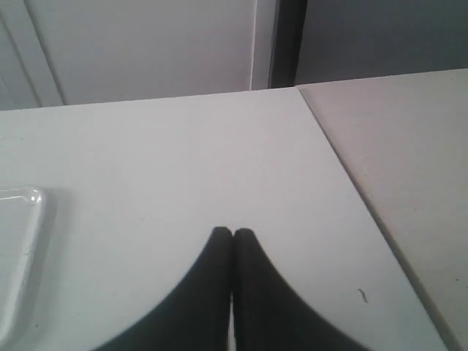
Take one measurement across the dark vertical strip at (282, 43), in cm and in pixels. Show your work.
Real span ≈ 7.3 cm
Edge pixels: (273, 42), (300, 45)
Apparent span = sqrt((300 - 273)^2 + (45 - 42)^2) = 27 px
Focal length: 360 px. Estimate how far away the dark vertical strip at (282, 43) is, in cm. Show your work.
Distance = focal length * real span / apparent span = 360 * 7.3 / 27 = 97.3 cm
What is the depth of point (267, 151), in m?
0.49
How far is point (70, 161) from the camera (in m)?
0.47
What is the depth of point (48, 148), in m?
0.49
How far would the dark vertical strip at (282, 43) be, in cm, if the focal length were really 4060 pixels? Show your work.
Distance = focal length * real span / apparent span = 4060 * 7.3 / 27 = 1097.7 cm
